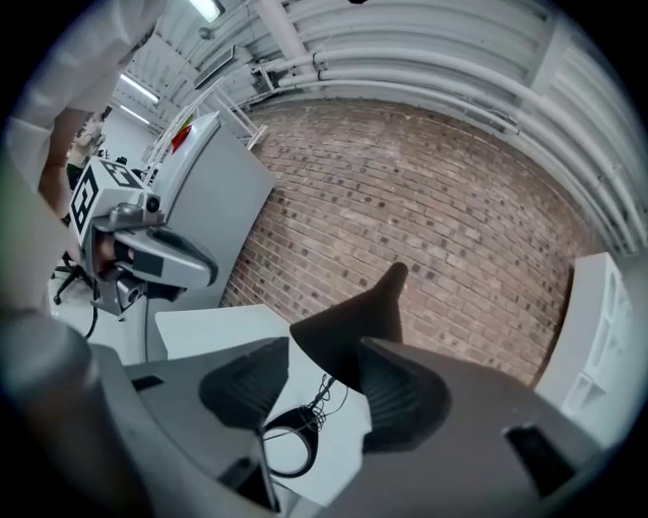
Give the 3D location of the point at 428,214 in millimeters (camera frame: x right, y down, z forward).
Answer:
(531, -227, 680)

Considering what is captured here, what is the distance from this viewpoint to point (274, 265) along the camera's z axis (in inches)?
35.95

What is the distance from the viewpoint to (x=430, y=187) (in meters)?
0.691

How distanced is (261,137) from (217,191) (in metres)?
1.028

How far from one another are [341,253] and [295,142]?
3.224 ft

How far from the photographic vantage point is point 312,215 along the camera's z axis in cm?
88.1

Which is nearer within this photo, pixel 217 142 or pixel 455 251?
pixel 217 142

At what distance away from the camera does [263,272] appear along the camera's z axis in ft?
3.063

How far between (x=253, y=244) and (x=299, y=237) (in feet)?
1.166

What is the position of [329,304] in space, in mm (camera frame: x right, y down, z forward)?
(29, 234, 774)

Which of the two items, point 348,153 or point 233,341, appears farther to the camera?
point 348,153

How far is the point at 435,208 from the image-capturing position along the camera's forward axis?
671 millimetres

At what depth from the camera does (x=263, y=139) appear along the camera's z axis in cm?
118.5

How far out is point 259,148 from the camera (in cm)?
117.1

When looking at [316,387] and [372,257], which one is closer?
[316,387]

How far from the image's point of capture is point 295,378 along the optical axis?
46.2 cm

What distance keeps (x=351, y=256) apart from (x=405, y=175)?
1.835 ft

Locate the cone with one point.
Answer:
[344,329]
